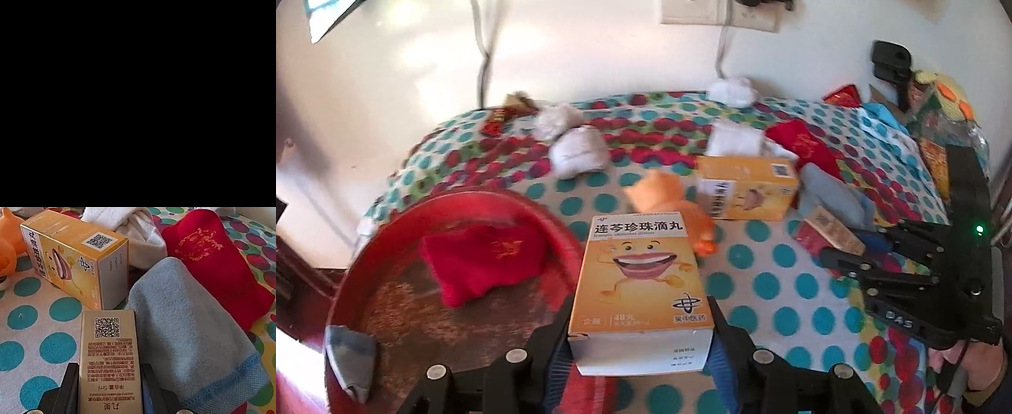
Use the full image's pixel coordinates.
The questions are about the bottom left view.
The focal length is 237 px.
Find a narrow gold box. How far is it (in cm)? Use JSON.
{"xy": [110, 361], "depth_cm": 11.0}
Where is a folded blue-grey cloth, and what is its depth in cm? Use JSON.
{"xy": [191, 334], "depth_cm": 11.6}
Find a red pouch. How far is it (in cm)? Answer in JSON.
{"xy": [214, 261], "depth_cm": 14.8}
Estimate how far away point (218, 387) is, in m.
0.106
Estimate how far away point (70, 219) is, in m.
0.167
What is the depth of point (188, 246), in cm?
15.9
